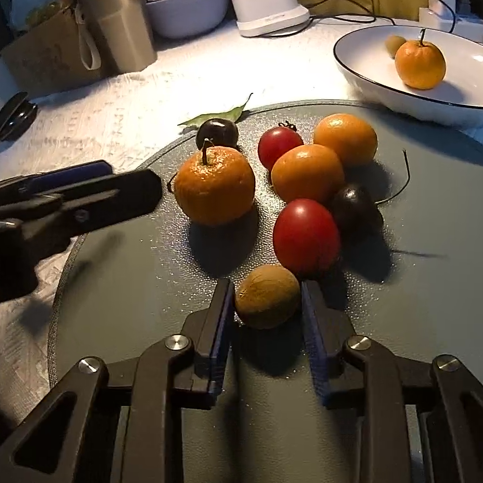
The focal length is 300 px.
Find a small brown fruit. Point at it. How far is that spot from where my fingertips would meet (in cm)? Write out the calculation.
Where the fingertips would meet: pixel (269, 291), depth ≈ 12.9 cm
Small brown fruit: pixel (268, 293), depth ≈ 10.9 cm
Forward = object depth - fingertip depth = 10.9 - 12.9 = -2.0 cm
Right of the fingertips ≈ 0.0 cm
Down from the fingertips ≈ -0.5 cm
Straight-line distance = √(forward² + right² + down²) = √((-2.0)² + 0.0² + (-0.5)²) = 2.1 cm
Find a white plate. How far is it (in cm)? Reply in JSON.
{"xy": [480, 88], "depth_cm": 19.7}
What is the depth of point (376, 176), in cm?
16.4
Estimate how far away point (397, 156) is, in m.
0.171
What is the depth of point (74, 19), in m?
0.268
